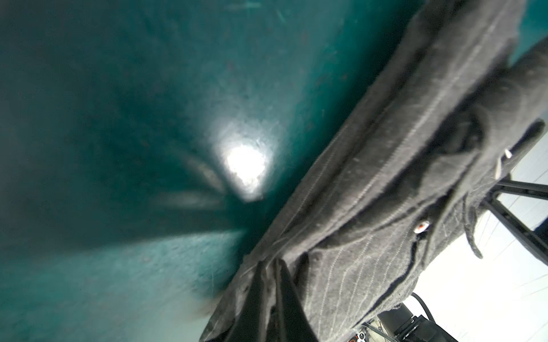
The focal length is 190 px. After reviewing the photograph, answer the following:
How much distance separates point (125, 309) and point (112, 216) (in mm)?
57

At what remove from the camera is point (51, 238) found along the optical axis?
2.36 inches

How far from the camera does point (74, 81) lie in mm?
45

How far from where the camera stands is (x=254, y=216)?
3.96 inches

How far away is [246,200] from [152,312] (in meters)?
0.08

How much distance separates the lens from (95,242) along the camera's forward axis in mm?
67

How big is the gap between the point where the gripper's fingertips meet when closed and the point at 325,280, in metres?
0.04

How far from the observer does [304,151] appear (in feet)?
0.30

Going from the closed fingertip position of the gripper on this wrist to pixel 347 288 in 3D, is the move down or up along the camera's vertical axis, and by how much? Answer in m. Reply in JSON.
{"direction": "down", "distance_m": 0.032}

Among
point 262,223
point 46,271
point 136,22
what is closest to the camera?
point 136,22

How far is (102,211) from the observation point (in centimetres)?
6.3

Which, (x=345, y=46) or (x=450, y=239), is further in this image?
(x=450, y=239)

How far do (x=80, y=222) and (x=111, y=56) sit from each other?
0.05 metres

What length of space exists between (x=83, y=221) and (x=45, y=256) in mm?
17

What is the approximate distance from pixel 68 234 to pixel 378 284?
0.19 meters

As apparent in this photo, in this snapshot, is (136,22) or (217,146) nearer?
(136,22)

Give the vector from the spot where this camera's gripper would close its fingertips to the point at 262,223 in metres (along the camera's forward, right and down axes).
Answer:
(0.013, -0.005, -0.021)

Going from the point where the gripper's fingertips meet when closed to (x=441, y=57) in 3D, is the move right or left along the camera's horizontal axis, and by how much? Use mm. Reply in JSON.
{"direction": "right", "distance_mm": 47}

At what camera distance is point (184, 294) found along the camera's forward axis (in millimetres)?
107

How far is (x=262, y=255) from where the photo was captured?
100 millimetres

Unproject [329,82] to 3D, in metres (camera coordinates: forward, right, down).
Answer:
(0.078, 0.023, -0.032)

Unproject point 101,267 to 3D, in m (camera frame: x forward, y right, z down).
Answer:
(0.074, -0.065, 0.036)

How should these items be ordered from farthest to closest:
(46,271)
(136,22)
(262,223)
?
(262,223)
(46,271)
(136,22)

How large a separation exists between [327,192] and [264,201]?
0.03m

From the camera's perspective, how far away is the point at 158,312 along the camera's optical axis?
10.4 cm

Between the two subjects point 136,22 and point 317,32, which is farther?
point 317,32

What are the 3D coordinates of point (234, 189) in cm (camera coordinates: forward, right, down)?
(8.5, -1.6, 0.9)
